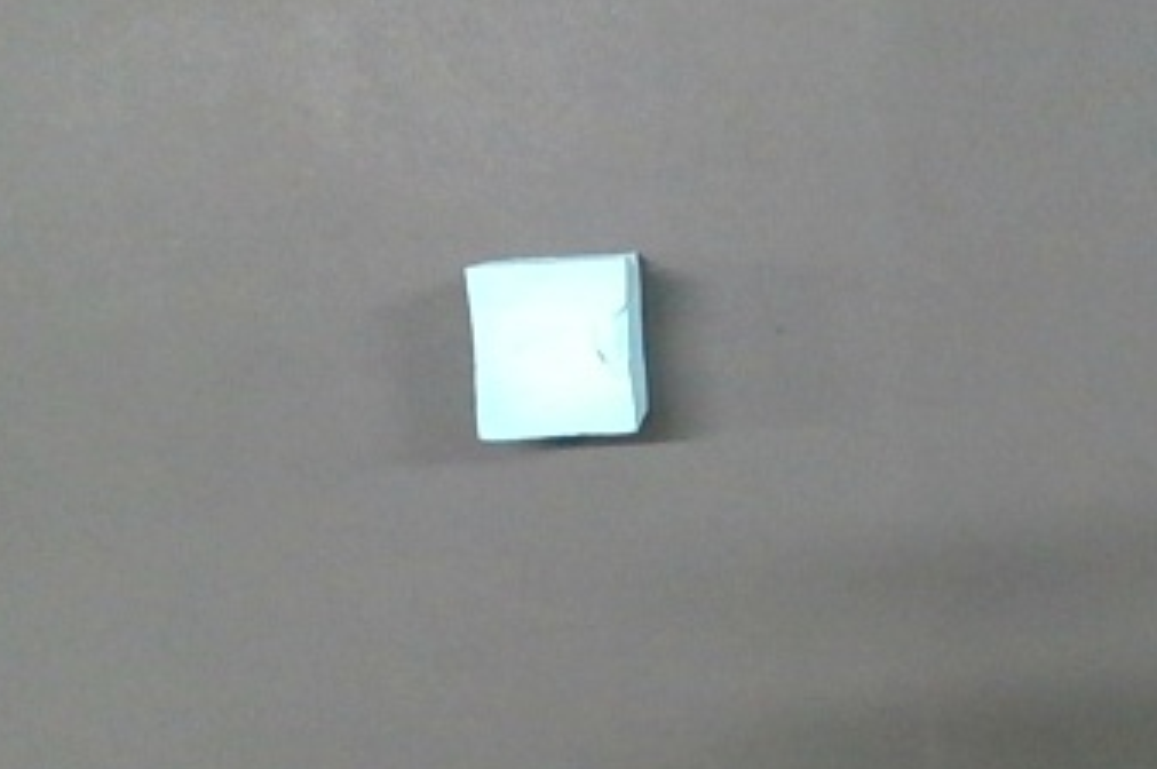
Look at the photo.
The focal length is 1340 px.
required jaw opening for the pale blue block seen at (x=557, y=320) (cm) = 5.9
